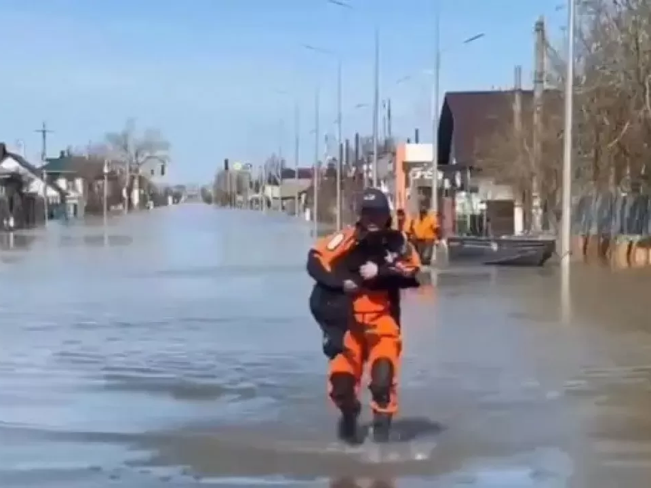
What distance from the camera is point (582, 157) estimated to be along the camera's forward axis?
4538 cm

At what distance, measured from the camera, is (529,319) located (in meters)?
20.5

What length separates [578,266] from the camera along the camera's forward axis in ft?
125

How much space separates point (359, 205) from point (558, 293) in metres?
17.5

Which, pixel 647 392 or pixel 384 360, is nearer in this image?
pixel 384 360

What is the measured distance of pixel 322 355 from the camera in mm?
15674

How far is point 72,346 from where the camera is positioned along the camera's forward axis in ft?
54.4

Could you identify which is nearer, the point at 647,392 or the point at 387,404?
the point at 387,404

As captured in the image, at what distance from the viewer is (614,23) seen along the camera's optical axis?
1665 inches

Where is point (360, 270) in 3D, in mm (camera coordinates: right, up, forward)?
(218, -167, 9381)

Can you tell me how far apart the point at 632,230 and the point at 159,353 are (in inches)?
1125

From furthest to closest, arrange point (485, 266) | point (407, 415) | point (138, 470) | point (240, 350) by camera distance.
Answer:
point (485, 266) > point (240, 350) > point (407, 415) > point (138, 470)

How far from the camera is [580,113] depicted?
143 ft

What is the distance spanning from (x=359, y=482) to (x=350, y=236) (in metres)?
1.68

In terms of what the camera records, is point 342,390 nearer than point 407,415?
Yes

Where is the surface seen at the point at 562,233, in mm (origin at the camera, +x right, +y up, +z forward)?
(5656, 251, 35994)

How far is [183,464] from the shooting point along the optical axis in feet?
30.7

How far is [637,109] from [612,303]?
1873 centimetres

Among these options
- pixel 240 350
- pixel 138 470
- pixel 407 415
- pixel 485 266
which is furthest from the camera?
pixel 485 266

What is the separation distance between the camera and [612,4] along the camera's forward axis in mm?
43265

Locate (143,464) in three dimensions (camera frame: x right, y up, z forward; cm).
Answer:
(-113, -137, 934)

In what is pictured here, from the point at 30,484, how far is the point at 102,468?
2.13ft

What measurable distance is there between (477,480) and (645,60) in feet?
109
